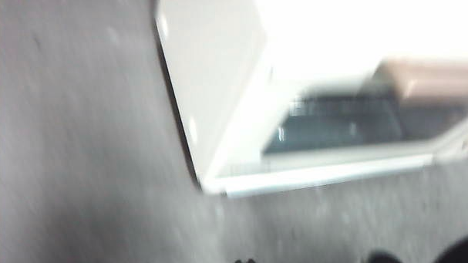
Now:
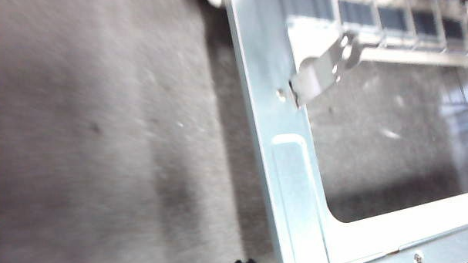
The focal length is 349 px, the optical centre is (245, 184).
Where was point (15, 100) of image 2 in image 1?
[111, 261]
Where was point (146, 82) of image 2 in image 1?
[177, 239]
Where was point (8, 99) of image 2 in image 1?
[107, 260]
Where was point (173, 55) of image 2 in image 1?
[191, 220]
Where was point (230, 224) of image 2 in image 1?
out of view
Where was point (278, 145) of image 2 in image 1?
out of view
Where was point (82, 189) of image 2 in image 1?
out of view
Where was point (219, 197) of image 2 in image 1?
out of view
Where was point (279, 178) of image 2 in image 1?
out of view
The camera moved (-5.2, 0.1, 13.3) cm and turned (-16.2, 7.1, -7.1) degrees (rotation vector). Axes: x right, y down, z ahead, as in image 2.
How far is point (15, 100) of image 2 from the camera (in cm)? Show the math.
In image 1: (111, 261)
Lens distortion: small
Corrected for the turn = (111, 261) rotated by (16.2, -7.1, 7.1) degrees = (58, 142)
Shift in x = 58 − 15 = 43 px
Pixels from centre = 58 − 245 = -187 px
Depth = (focal length × move right − pixels from centre × move ahead) / shift = (349 × (-5.2) − (-187) × 13.3) / 43 = (-1814.8 − (-2487.1)) / 43 = 672.3 / 43 = 15.6 cm
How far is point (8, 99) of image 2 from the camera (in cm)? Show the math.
In image 1: (107, 260)
Lens distortion: small
Corrected for the turn = (107, 260) rotated by (16.2, -7.1, 7.1) degrees = (54, 141)
Shift in x = 54 − 8 = 46 px
Pixels from centre = 54 − 245 = -191 px
Depth = (focal length × move right − pixels from centre × move ahead) / shift = (349 × (-5.2) − (-191) × 13.3) / 46 = (-1814.8 − (-2540.3)) / 46 = 725.5 / 46 = 15.8 cm
